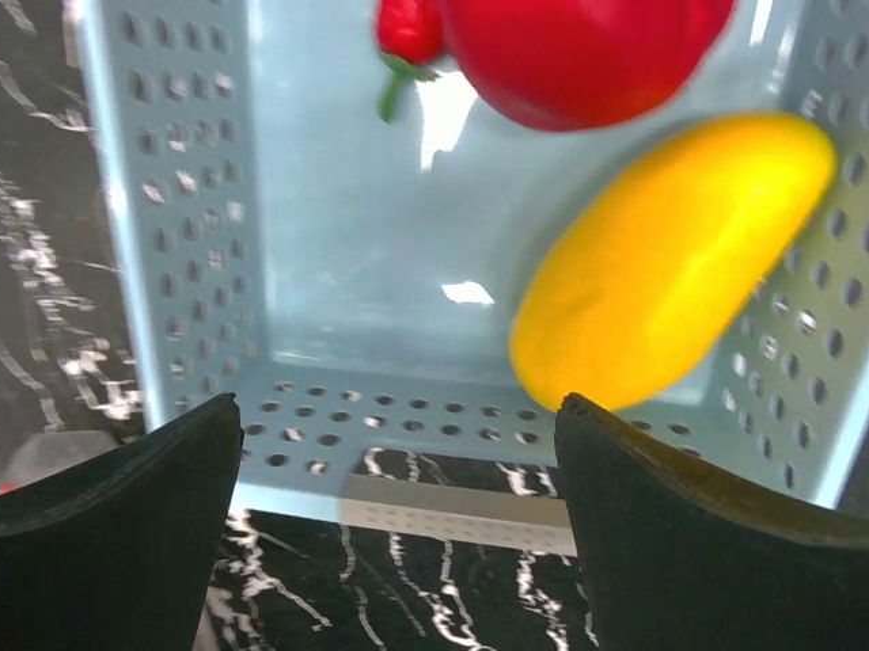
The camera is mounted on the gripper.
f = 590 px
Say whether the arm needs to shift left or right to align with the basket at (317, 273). The basket at (317, 273) is positioned to the gripper's left.
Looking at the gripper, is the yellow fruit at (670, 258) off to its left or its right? In this image, the yellow fruit at (670, 258) sits on the gripper's right.
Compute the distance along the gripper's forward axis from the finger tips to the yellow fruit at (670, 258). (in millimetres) Along where the gripper points, the separation between its tips and the yellow fruit at (670, 258) is 43 mm.
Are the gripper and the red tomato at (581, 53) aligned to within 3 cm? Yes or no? no
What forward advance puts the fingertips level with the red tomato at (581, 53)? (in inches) The forward distance from the fingertips along the approach axis to the red tomato at (581, 53) is 2.1 in.
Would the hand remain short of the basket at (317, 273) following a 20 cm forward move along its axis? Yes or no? no
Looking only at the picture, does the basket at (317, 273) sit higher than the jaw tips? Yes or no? Yes.
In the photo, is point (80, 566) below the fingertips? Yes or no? Yes.
